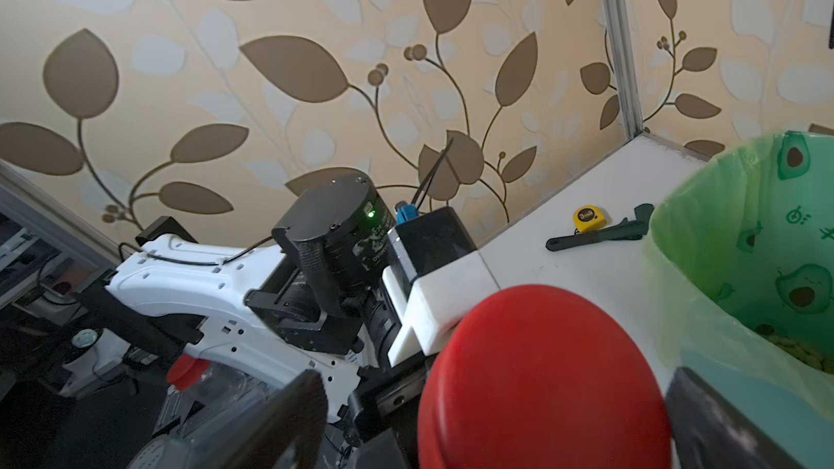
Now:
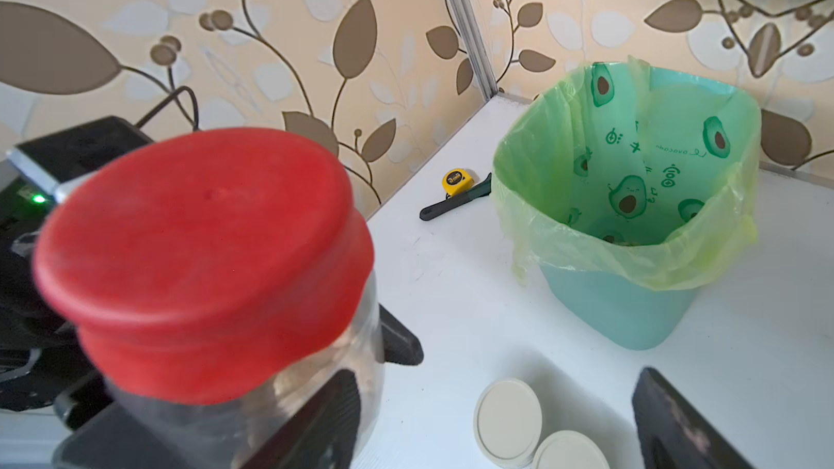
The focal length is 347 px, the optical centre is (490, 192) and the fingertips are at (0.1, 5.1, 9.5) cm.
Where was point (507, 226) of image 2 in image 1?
[657, 298]
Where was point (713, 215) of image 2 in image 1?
out of view
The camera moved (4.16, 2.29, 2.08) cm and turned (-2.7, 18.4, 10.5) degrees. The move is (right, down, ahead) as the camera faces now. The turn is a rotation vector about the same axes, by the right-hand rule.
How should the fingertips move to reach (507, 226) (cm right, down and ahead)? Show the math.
Match in image 1: (657, 298)
Lens distortion: small
Without the rotation = (657, 298) rotated by (2.7, -18.4, -10.5) degrees = (547, 252)
Shift in x = 547 - 507 = 40 px
Pixels from centre = 547 - 490 = 57 px
Depth = (focal length × move right - pixels from centre × move ahead) / shift = (347 × 4.16 - 57 × 2.08) / 40 = (1443.52 - 118.56) / 40 = 1324.96 / 40 = 33.1 cm
Right of the camera ≈ 1.6 cm
Down from the camera ≈ 3.0 cm
Offset = (right, down, depth) - fingertips = (1.6, 3.0, 33.1) - (0.1, 5.1, 9.5) = (1.5, -2.1, 23.6) cm
Between the fingers? no
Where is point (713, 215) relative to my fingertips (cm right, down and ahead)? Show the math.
Match in image 1: out of view, so can't triangulate
Depth ≈ 25.9 cm
Right of the camera = (x - centre x) × depth / focal length = (713 - 490) × 25.9 / 347 = 16.6 cm
Down from the camera = (y - centre y) × depth / focal length = (215 - 192) × 25.9 / 347 = 1.7 cm
Offset = (right, down, depth) - fingertips = (16.6, 1.7, 25.9) - (0.1, 5.1, 9.5) = (16.5, -3.4, 16.4) cm
Between the fingers? no
